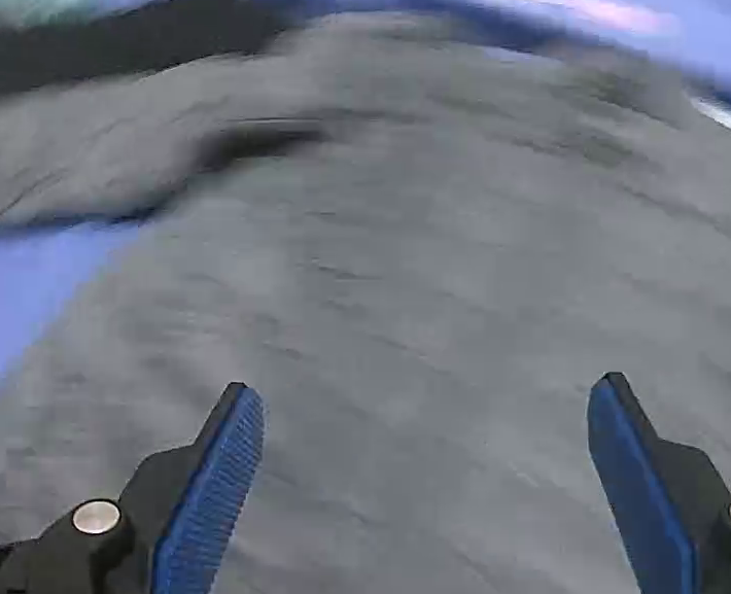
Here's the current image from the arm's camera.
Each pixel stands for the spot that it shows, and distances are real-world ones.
Point column 524, row 325 and point column 324, row 70 sit about 8.2 in from each other.
From where the picture was taken, point column 524, row 325 is about 12.0 in away.
Of point column 648, row 359 and point column 180, row 129, the one farther from the camera is point column 180, row 129.
Point column 471, row 477 and point column 67, row 294 are 10.3 in apart.
In this image, the depth of point column 410, row 502 is roughly 10.5 in.
